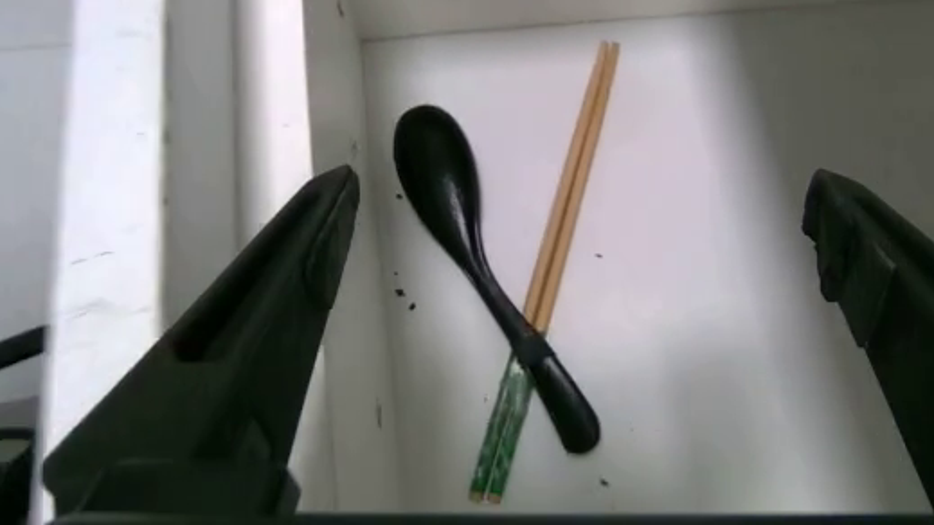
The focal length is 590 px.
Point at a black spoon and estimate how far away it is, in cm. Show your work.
Position in the image: (432, 150)
Edge pixels: (410, 110), (570, 452)
Apparent span = √((570 − 410)² + (452 − 110)²) = 378 px
Physical span ≈ 17.2 cm
Distance from the camera = focal length × physical span ÷ apparent span = 590 × 17.2 ÷ 378 = 26.8 cm
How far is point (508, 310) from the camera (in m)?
0.266
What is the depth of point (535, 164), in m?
0.298
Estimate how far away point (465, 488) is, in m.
0.250
